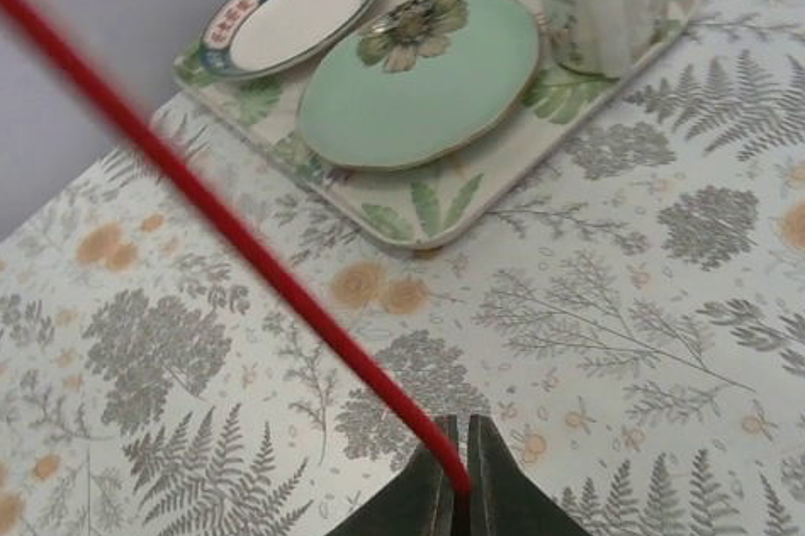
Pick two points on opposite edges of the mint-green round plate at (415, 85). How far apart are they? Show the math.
True size ~ 19.7 cm
Edge pixels: (309, 146), (532, 16)
Apparent size = sqrt((532 - 309)**2 + (146 - 16)**2) = 258 px
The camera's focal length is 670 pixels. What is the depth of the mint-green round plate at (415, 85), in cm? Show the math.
Distance = focal length * true size / apparent size = 670 * 19.7 / 258 = 51.2 cm
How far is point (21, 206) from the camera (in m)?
0.660
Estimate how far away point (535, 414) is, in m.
0.366
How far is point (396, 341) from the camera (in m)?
0.421
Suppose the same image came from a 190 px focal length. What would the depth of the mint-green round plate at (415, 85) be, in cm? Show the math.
Distance = focal length * true size / apparent size = 190 * 19.7 / 258 = 14.5 cm
